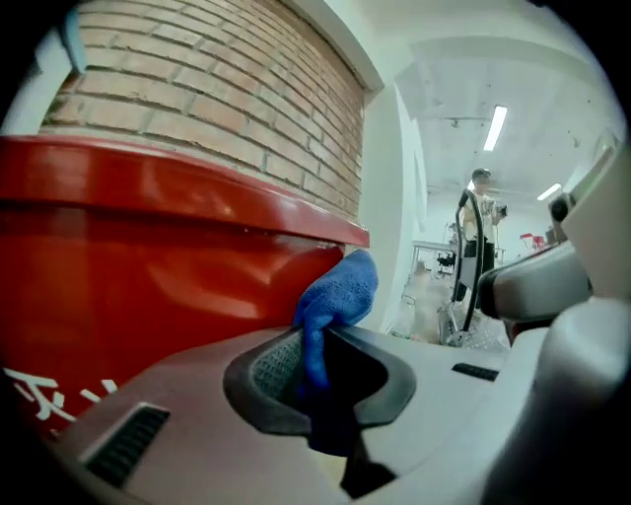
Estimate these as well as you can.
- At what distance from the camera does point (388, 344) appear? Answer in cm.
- About 6.5 cm.
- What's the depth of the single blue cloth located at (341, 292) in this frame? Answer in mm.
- Looks like 97 mm.
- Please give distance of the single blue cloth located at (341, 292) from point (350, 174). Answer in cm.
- Approximately 63.6 cm.
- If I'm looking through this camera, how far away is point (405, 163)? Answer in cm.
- It's roughly 58.8 cm from the lens.
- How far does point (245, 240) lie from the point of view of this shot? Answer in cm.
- Close to 8.9 cm.
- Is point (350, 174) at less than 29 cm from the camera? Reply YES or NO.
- NO.
